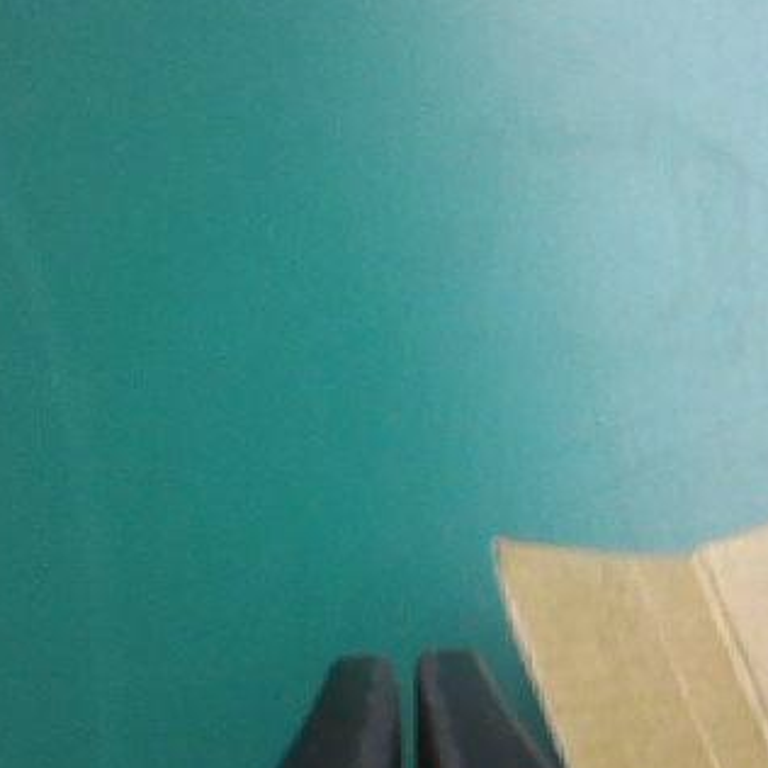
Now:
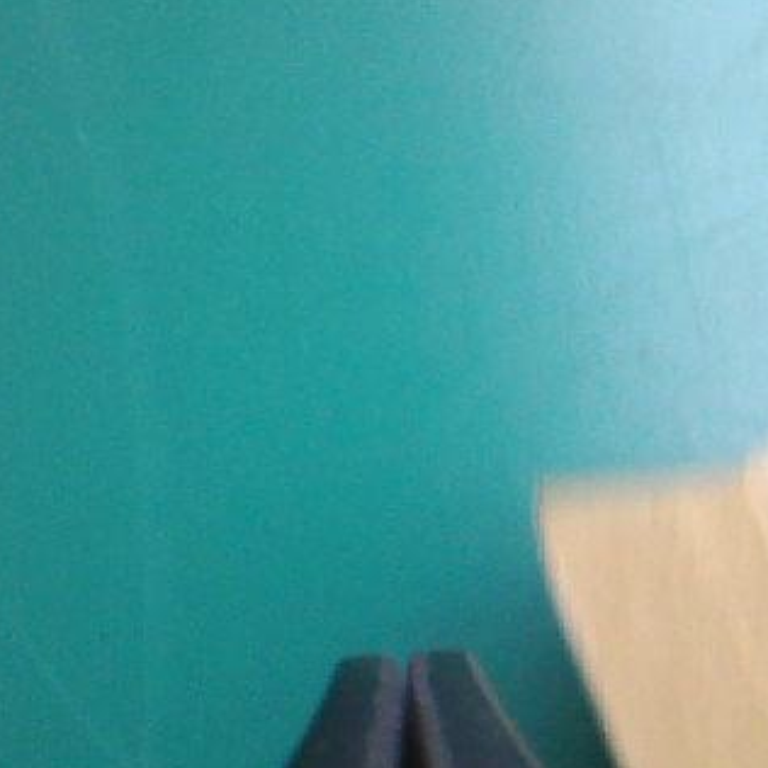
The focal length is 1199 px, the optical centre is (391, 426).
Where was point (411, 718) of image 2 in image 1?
on the gripper
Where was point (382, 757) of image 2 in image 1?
on the gripper
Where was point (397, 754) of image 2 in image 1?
on the gripper
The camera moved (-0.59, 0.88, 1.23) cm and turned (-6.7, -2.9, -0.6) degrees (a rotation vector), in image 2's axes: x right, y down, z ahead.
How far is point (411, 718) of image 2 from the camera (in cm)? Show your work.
In image 1: it moves with the camera, so can't triangulate
Depth by eye: about 10.1 cm
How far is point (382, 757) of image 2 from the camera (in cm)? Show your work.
In image 1: it moves with the camera, so can't triangulate
Depth by eye: about 9.4 cm
